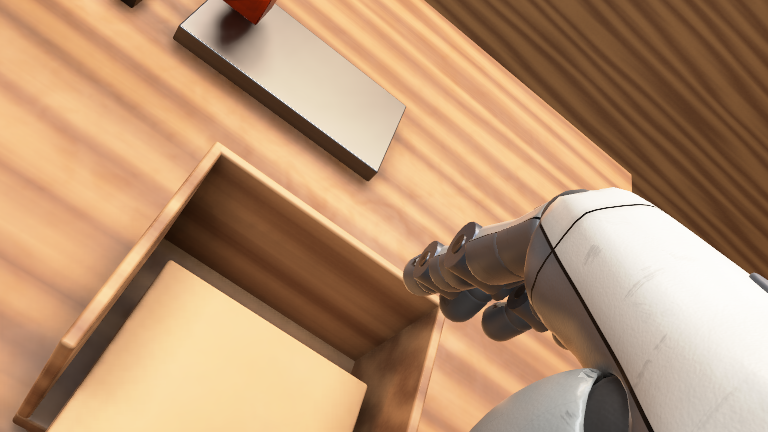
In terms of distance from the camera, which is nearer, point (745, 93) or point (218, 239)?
point (218, 239)

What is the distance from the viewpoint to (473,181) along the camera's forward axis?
72.1 cm

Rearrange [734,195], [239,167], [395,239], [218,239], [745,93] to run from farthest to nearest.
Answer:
[734,195], [745,93], [395,239], [218,239], [239,167]

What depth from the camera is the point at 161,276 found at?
356 millimetres

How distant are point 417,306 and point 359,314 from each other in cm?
4.6

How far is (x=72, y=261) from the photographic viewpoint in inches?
16.22

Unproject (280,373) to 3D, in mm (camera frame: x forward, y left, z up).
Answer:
(368, 60, -91)

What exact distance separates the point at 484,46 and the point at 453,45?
1202mm

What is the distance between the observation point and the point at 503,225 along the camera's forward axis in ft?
0.550

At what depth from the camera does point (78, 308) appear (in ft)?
1.309

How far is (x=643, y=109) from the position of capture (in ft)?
6.570

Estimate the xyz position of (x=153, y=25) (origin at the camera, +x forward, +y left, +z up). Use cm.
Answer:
(56.0, 20.3, 16.8)

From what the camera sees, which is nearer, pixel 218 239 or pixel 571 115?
pixel 218 239

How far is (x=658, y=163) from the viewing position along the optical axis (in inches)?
83.27

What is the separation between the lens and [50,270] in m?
0.401

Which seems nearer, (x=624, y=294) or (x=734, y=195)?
(x=624, y=294)

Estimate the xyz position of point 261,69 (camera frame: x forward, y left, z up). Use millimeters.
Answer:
(585, 113, 135)

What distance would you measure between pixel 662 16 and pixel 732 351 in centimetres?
196.4

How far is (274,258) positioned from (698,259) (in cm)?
34.3

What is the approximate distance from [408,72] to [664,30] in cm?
136.7

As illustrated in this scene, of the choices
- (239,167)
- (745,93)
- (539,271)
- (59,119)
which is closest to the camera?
(539,271)

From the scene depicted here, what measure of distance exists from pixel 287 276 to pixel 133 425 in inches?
5.87

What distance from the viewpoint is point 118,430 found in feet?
0.993
